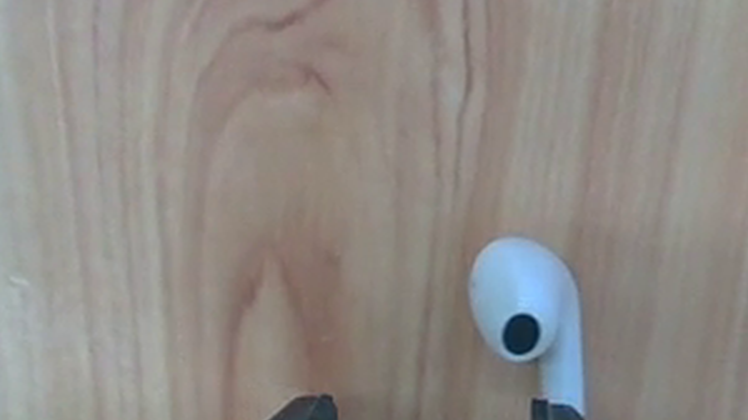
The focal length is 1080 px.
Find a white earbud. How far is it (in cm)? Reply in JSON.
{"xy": [526, 298], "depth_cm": 15.6}
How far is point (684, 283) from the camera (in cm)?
16.6
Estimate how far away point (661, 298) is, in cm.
16.6
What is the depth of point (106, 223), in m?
0.151
